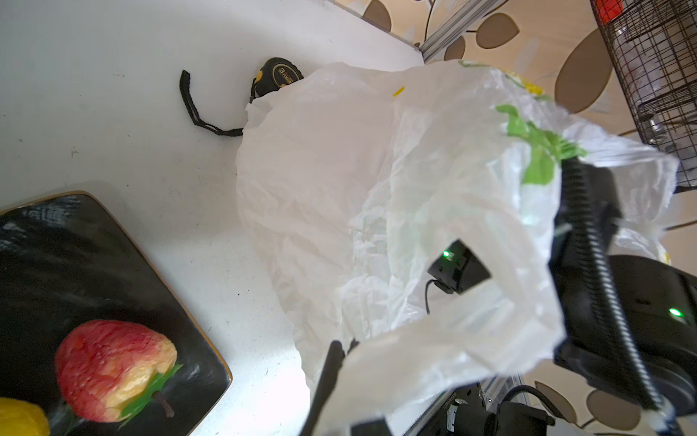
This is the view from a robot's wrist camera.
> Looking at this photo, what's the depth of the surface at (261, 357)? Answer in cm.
26.0
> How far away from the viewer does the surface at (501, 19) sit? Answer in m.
0.576
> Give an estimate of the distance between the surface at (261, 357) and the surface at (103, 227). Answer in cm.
18.0
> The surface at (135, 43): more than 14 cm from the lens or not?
yep
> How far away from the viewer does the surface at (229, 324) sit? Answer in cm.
24.9
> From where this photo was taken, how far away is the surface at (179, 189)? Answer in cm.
24.9
